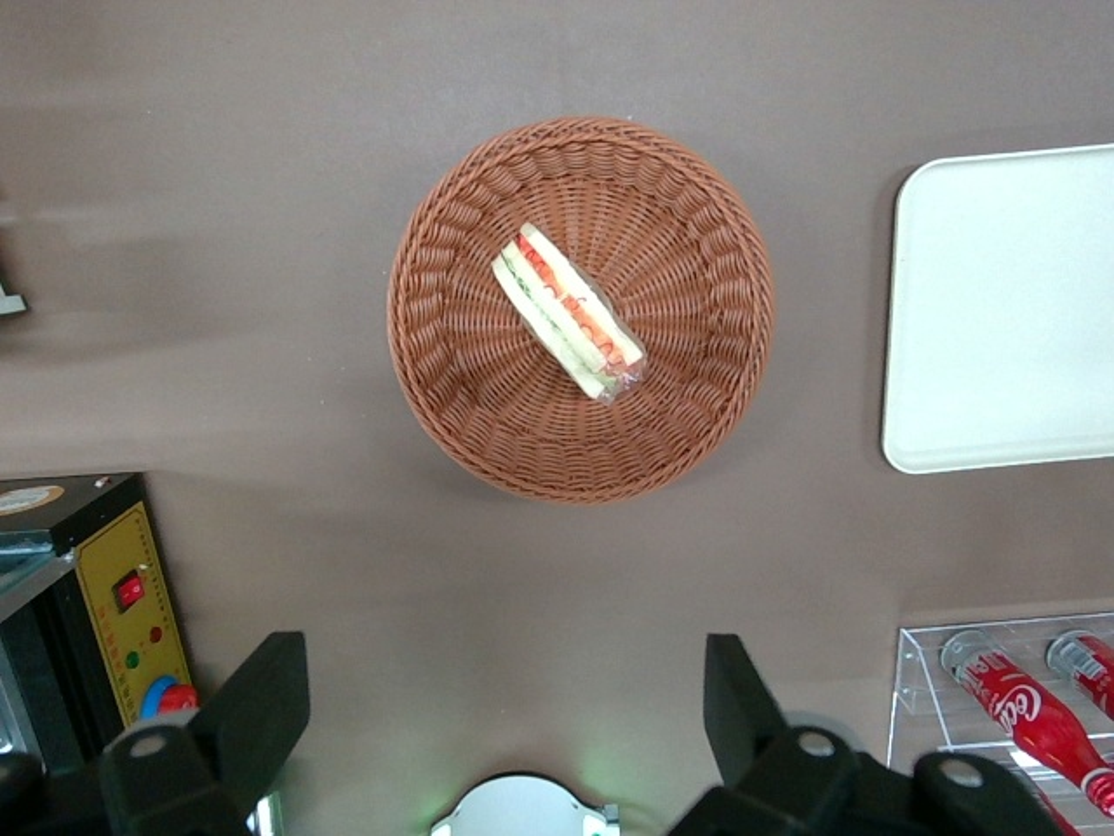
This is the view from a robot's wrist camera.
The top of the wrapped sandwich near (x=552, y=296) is 13.4 centimetres above the table.
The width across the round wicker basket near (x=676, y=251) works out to 28.8 centimetres.
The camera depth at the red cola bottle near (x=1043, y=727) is 55.5 centimetres.
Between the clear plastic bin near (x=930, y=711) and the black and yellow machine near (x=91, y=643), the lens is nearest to the black and yellow machine.
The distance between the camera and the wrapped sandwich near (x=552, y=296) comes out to 47.6 centimetres.
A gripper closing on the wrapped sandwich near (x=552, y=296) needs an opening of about 5.2 centimetres.
